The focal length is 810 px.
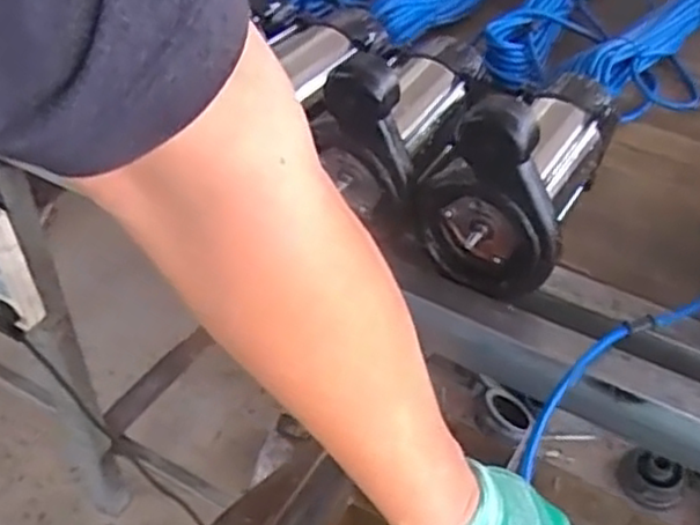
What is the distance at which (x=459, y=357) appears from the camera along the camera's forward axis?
672 mm

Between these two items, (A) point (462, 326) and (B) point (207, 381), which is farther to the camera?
(B) point (207, 381)

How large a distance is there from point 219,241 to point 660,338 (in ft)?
1.454

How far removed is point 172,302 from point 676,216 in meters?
1.071

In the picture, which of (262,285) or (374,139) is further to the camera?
(374,139)

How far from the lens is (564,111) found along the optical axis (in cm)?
72.4

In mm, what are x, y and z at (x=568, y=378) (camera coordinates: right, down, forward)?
(163, 87, 595)

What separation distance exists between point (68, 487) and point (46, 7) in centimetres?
136.2

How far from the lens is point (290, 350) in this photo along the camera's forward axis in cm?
32.2

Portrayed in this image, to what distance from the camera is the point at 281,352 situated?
32.4 centimetres

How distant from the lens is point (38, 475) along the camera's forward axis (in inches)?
57.75

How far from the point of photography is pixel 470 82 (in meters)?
0.791

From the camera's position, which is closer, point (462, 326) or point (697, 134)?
point (462, 326)

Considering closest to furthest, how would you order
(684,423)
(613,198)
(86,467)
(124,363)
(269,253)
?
(269,253) < (684,423) < (613,198) < (86,467) < (124,363)

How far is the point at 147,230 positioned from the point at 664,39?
2.604 ft

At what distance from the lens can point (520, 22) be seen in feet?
3.007

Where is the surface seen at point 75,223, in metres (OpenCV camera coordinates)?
(-0.529, -0.075, 1.599)

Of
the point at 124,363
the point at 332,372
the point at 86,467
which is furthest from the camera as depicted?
the point at 124,363

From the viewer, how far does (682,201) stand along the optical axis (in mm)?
747

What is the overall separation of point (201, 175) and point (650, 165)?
0.637 m

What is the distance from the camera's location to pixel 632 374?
60.0 cm

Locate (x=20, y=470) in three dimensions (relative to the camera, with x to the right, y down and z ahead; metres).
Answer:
(-0.590, 0.372, 1.489)

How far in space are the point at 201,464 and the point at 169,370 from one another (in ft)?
0.681
